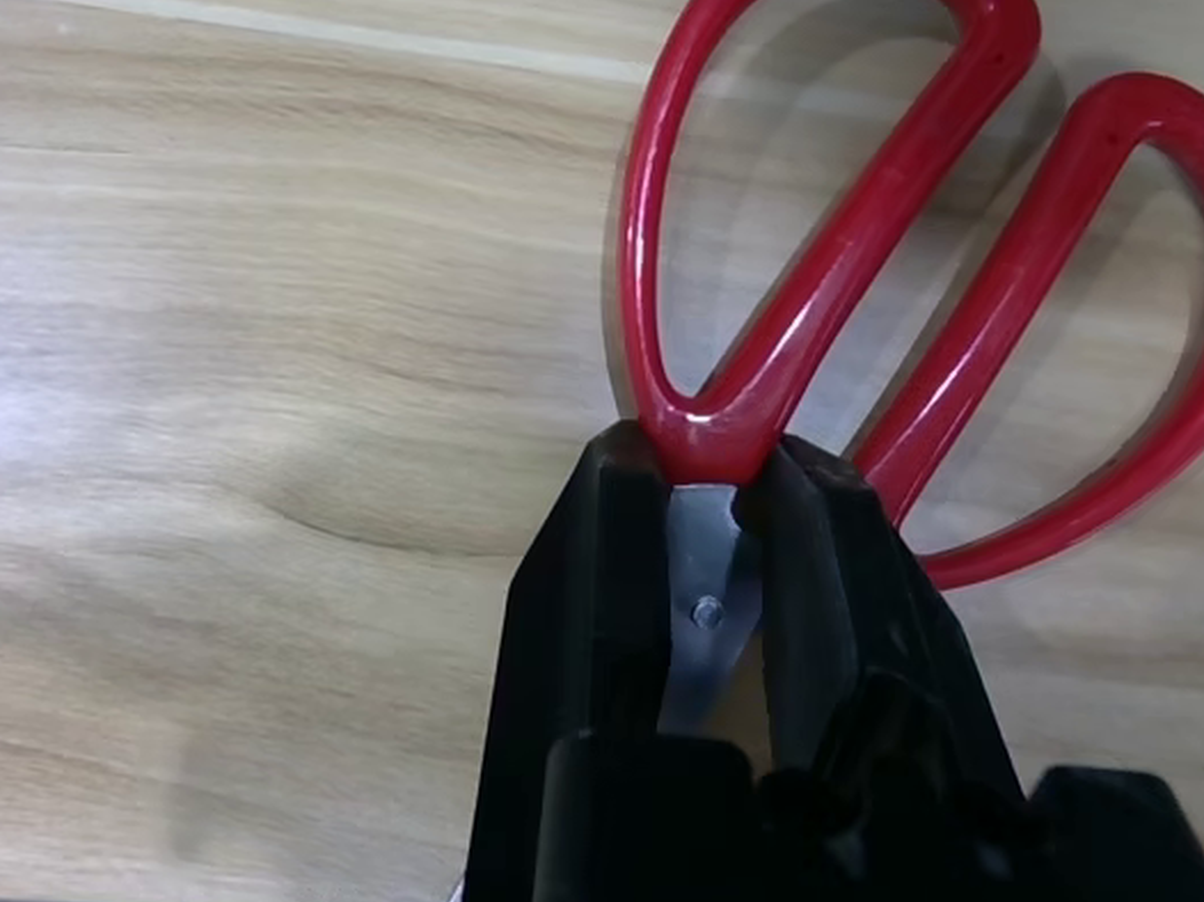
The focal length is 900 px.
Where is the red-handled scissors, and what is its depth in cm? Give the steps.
Pixel: (715, 433)
Opposite edges: (649, 91), (888, 252)
Apparent size = sqrt((888 - 649)^2 + (252 - 91)^2) = 288 px
Actual size: about 3.9 cm
Depth = focal length * actual size / apparent size = 900 * 3.9 / 288 = 12.2 cm
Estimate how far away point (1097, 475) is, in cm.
12.5
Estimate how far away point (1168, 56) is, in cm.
12.6
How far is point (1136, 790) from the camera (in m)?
0.065
